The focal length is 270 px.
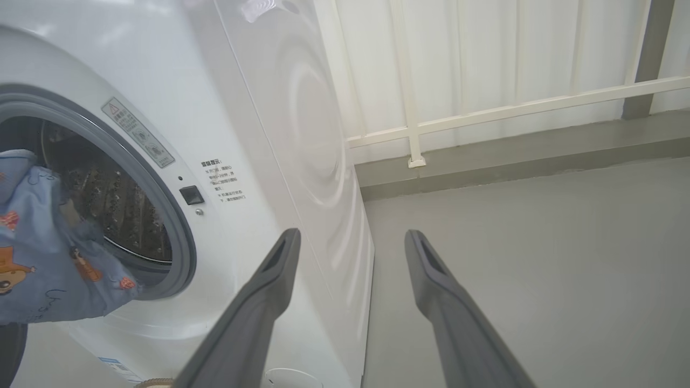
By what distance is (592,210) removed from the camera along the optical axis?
76.0 centimetres

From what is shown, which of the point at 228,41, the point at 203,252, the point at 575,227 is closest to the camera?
the point at 228,41

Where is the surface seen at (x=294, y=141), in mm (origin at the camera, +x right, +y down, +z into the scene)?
(-65, -96, 353)

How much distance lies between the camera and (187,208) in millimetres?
319

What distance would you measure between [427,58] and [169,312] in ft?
3.810

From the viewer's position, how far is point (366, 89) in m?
1.136

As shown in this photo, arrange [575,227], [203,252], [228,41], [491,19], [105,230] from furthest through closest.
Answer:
[491,19] → [575,227] → [105,230] → [203,252] → [228,41]

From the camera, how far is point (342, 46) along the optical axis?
3.443 feet

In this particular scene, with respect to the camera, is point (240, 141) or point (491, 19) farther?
point (491, 19)

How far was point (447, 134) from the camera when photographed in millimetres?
1222

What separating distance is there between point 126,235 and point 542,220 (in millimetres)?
1074

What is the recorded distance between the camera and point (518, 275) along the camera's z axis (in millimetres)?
648

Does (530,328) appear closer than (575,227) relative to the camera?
Yes

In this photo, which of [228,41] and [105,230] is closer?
[228,41]

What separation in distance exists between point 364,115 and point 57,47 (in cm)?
107.0

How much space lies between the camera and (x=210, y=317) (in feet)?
1.408

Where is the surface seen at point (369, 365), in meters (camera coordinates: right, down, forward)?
(0.055, 0.320, 0.556)

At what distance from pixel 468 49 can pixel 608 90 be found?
52.5 cm

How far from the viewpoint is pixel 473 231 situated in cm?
83.3

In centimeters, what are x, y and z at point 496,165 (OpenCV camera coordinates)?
(58.1, -18.4, 100.1)

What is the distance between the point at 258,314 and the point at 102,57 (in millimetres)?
285

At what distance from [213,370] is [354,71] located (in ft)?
4.024

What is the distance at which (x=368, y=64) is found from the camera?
1.083 metres
